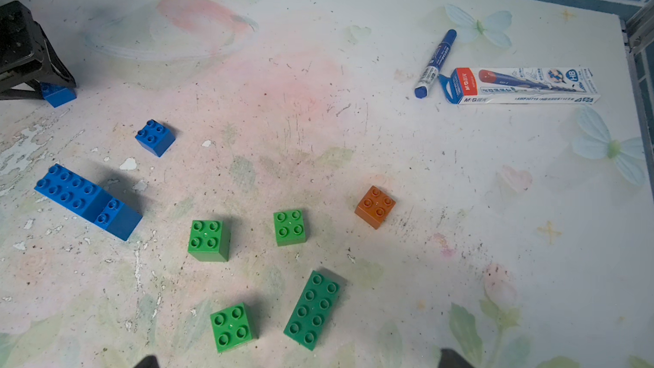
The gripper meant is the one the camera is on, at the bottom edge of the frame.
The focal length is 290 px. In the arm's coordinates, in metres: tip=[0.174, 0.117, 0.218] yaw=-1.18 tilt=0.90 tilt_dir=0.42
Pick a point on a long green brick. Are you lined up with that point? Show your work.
Long green brick: pixel (309, 317)
Going straight down, the gripper lands at: (301, 350)
Error right in the image ≈ 0.009 m
Error up in the image ≈ 0.027 m
Image right, in the arm's axes = (cos(yaw), sin(yaw)) = (cos(-1.18), sin(-1.18)) = (0.381, -0.925)
Image up, in the arm's axes = (-sin(yaw), cos(yaw)) = (0.925, 0.381)
Move = error right · image right + error up · image up = 0.009 · (0.381, -0.925) + 0.027 · (0.925, 0.381) = (0.028, 0.002) m
Target = tip + move = (0.174, 0.117) + (0.028, 0.002) = (0.202, 0.119) m
Length of the move = √(0.028² + 0.002²) = 0.028 m
Lined up (within 0.02 m)? 0.028 ≥ 0.02, so no
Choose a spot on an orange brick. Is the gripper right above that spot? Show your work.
Orange brick: pixel (376, 205)
Going straight down, the gripper lands at: (301, 350)
Error right in the image ≈ 0.083 m
Error up in the image ≈ 0.133 m
Image right, in the arm's axes = (cos(yaw), sin(yaw)) = (cos(-1.18), sin(-1.18)) = (0.381, -0.925)
Image up, in the arm's axes = (-sin(yaw), cos(yaw)) = (0.925, 0.381)
Move = error right · image right + error up · image up = 0.083 · (0.381, -0.925) + 0.133 · (0.925, 0.381) = (0.155, -0.026) m
Target = tip + move = (0.174, 0.117) + (0.155, -0.026) = (0.329, 0.091) m
Length of the move = √(0.155² + (-0.026)²) = 0.157 m
Lined up (within 0.02 m)? 0.157 ≥ 0.02, so no
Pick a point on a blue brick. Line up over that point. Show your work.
Blue brick: pixel (154, 135)
Going straight down, the gripper lands at: (301, 350)
Error right in the image ≈ -0.181 m
Error up in the image ≈ 0.220 m
Image right, in the arm's axes = (cos(yaw), sin(yaw)) = (cos(-1.18), sin(-1.18)) = (0.381, -0.925)
Image up, in the arm's axes = (-sin(yaw), cos(yaw)) = (0.925, 0.381)
Move = error right · image right + error up · image up = -0.181 · (0.381, -0.925) + 0.220 · (0.925, 0.381) = (0.135, 0.251) m
Target = tip + move = (0.174, 0.117) + (0.135, 0.251) = (0.309, 0.368) m
Length of the move = √(0.135² + 0.251²) = 0.285 m
Already lined up (within 0.02 m)? 0.285 ≥ 0.02, so no
